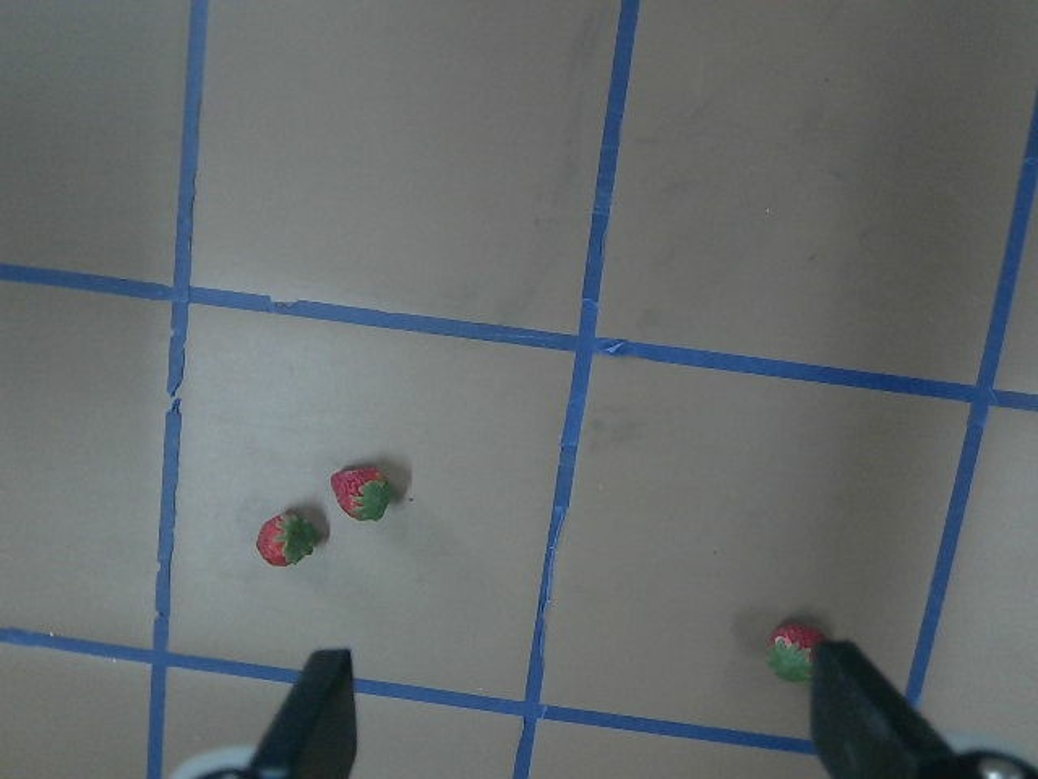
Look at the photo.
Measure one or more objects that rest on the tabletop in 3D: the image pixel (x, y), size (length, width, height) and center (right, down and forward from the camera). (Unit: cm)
- red strawberry: [364, 492]; [3.3, 2.8, 3.0]; [-9.2, 6.0, 45.1] cm
- red strawberry: [286, 537]; [2.9, 2.7, 3.0]; [-13.9, 8.8, 45.7] cm

